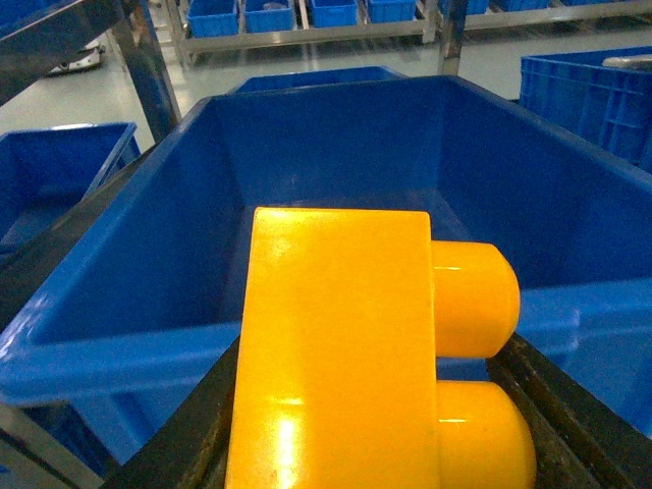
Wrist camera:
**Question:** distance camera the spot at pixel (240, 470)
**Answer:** 5.9 centimeters.

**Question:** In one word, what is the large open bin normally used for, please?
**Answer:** Storage

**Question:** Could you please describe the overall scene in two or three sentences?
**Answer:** A glossy orange-yellow piece with two rounded knobs is in the foreground, in front of a large open blue bin. Dark ribbed gripper parts are visible on either side of it. More blue bins and metal framing can be seen in the background.

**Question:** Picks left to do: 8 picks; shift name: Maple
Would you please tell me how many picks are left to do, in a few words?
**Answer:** 8 picks

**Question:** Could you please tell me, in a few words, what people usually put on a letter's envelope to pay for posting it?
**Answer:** A postage stamp

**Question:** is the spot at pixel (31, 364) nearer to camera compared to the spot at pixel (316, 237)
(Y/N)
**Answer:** N.

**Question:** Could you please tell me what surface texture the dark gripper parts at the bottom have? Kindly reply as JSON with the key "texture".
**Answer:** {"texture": "ribbed"}

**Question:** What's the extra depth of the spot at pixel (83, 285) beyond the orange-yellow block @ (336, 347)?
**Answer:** 14.3 centimeters.

